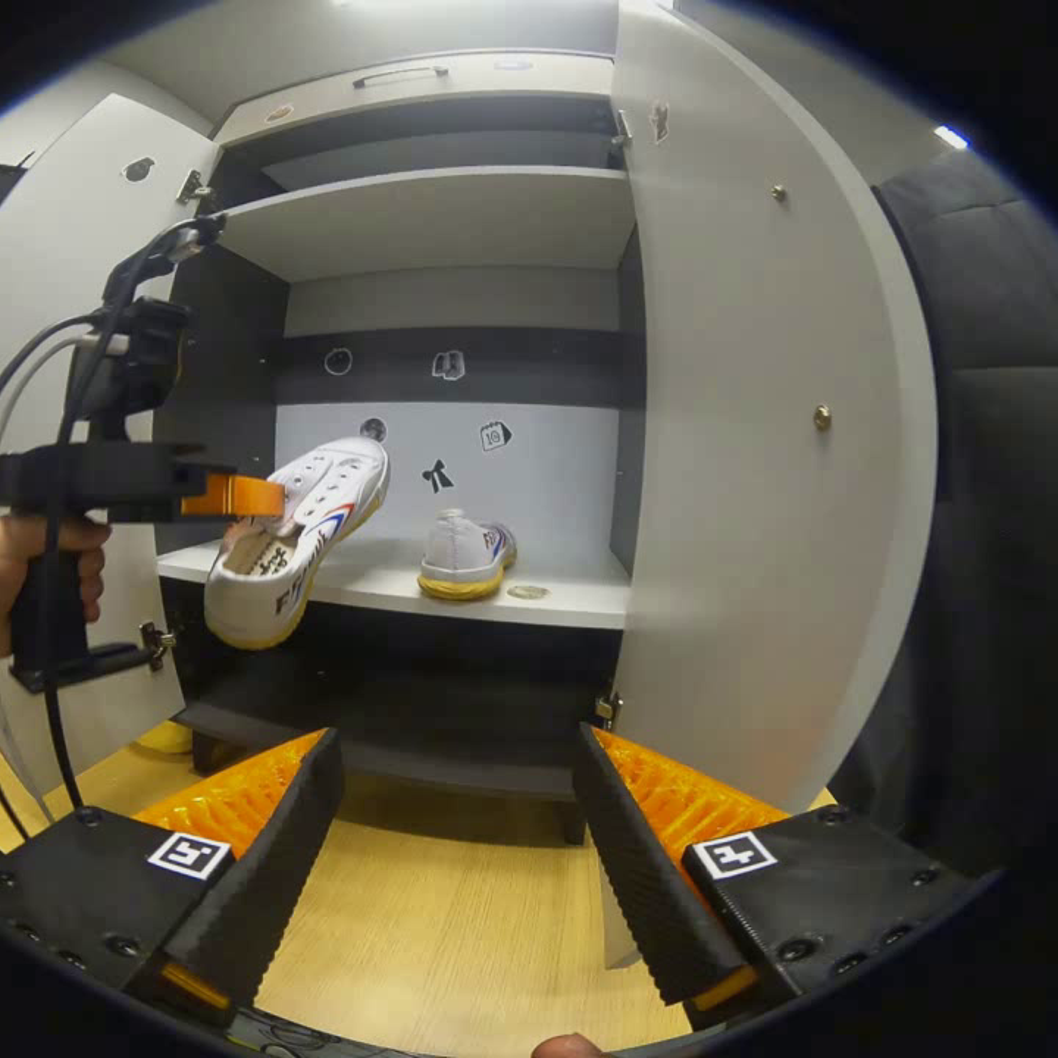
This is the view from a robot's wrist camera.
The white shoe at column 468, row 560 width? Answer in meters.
0.066 m or so.
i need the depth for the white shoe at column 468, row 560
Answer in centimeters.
The white shoe at column 468, row 560 sits about 36.2 cm away.
